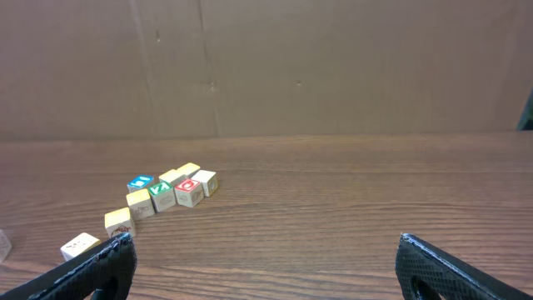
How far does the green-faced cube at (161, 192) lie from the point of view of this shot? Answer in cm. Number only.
39.8

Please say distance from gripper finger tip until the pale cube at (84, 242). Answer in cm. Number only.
31.5

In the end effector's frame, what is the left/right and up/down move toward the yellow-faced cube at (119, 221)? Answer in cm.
left 18.7, down 15.6

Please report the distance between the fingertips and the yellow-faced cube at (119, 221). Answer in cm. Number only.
31.6

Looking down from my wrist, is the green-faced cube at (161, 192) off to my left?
Yes

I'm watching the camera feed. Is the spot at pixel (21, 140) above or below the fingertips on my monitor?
Above

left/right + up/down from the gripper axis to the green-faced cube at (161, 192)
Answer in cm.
left 15.3, down 15.3

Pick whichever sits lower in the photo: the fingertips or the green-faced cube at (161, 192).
The fingertips

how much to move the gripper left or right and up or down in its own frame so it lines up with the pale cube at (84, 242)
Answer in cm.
left 21.3, down 16.0

